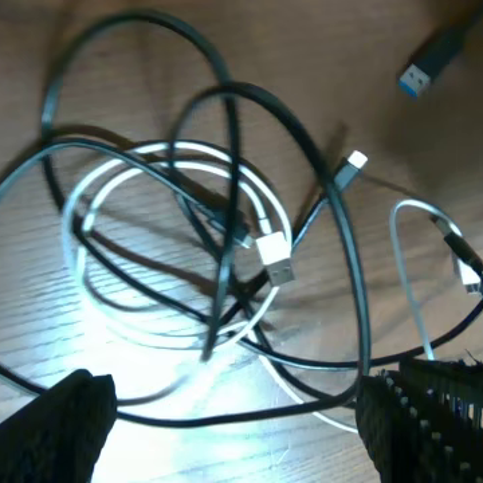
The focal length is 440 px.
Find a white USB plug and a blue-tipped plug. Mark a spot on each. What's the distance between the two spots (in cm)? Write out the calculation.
White USB plug: pixel (274, 251), depth ≈ 23.9 cm
Blue-tipped plug: pixel (432, 67), depth ≈ 23.9 cm
Difference in the image plane ≈ 13.4 cm
Depth difference = 23.9 - 23.9 = 0.0 cm
Straight-line distance = √(difference in the image plane² + depth difference²) = √(13.4² + 0.0²) = 13.4 cm
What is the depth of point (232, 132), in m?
0.221
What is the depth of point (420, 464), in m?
0.075
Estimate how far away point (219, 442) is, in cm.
26.6
